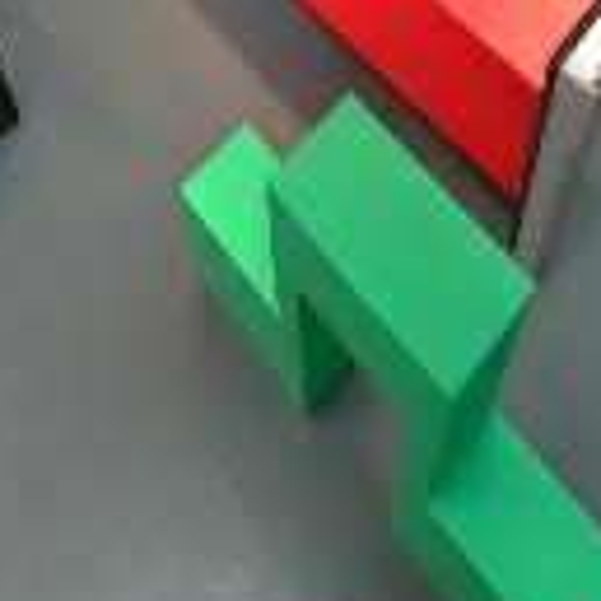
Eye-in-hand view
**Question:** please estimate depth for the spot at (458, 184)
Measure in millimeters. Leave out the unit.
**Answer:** 295

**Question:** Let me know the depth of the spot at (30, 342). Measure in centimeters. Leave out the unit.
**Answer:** 27.9

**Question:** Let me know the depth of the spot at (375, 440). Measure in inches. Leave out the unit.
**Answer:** 10.2

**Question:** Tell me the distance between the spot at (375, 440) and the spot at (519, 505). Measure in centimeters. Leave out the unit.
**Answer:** 6.6

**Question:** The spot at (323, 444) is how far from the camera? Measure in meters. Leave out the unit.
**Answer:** 0.260

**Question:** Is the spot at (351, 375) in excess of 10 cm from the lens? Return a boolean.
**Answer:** true

